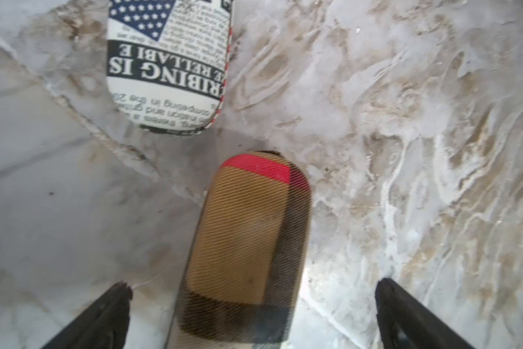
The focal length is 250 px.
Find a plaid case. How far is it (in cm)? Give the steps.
Position in the image: (237, 299)
Edges: (191, 252), (299, 281)
Size in the image = √((299 − 191)² + (281 − 252)²) = 112 px
Real size ≈ 5.6 cm
Depth = focal length × real size / size in the image = 250 × 5.6 / 112 = 12.5 cm
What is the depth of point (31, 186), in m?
0.133
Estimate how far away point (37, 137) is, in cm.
13.4
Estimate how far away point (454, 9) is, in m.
0.206
